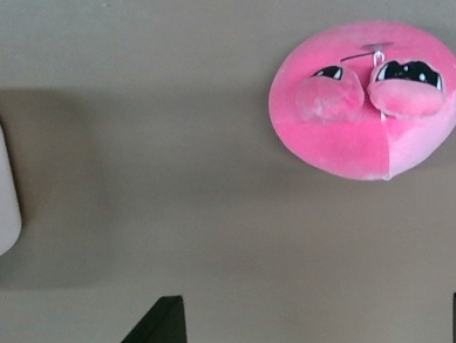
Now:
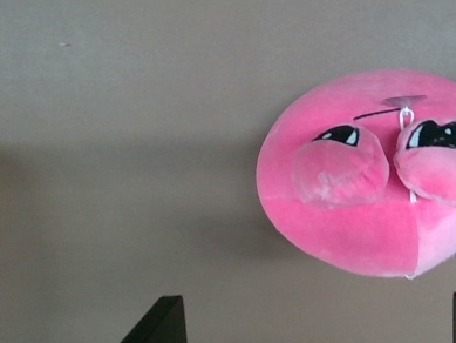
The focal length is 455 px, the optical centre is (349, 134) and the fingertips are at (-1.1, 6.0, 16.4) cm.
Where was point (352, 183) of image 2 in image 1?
[337, 105]
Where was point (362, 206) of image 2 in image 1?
[347, 123]
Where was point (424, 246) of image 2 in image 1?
[393, 152]
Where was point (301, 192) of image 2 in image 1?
[303, 112]
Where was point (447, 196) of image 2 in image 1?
[402, 112]
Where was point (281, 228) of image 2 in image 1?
[289, 144]
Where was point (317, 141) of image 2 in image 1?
[312, 77]
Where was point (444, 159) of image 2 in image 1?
[401, 87]
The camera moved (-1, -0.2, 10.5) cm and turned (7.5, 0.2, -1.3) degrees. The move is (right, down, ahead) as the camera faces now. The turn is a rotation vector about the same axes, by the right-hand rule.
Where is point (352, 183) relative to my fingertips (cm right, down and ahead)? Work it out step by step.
In image 1: (337, 105)
Lens distortion: small
Corrected for the turn = (337, 105) rotated by (-7.5, -0.2, 1.3) degrees = (335, 164)
Disparity in y = 164 - 183 = -19 px
Pixels from centre = 164 - 134 = 30 px
Depth = (focal length * move down - pixels from centre * move ahead) / disparity = (455 * (-0.2) - 30 * 10.5) / (-19) = (-91 - 315) / (-19) = -406 / (-19) = 21.4 cm
Right of the camera = (x - centre x) * depth / focal length = (352 - 349) * 21.4 / 455 = 0.1 cm
Down from the camera = (y - centre y) * depth / focal length = (183 - 134) * 21.4 / 455 = 2.3 cm
Offset = (right, down, depth) - fingertips = (0.1, 2.3, 21.4) - (-1.1, 6.0, 16.4) = (1.2, -3.7, 5.0) cm
Is that point where the fingertips would close? no
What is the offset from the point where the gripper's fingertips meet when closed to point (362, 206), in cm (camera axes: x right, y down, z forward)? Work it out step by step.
In image 1: (347, 123)
Lens distortion: small
Corrected for the turn = (347, 123) rotated by (-7.5, -0.2, 1.3) degrees = (345, 183)
Disparity in y = 183 - 206 = -23 px
Pixels from centre = 183 - 134 = 49 px
Depth = (focal length * move down - pixels from centre * move ahead) / disparity = (455 * (-0.2) - 49 * 10.5) / (-23) = (-91 - 514.5) / (-23) = -605.5 / (-23) = 26.3 cm
Right of the camera = (x - centre x) * depth / focal length = (362 - 349) * 26.3 / 455 = 0.8 cm
Down from the camera = (y - centre y) * depth / focal length = (206 - 134) * 26.3 / 455 = 4.2 cm
Offset = (right, down, depth) - fingertips = (0.8, 4.2, 26.3) - (-1.1, 6.0, 16.4) = (1.9, -1.8, 9.9) cm
Is that point where the fingertips would close? no
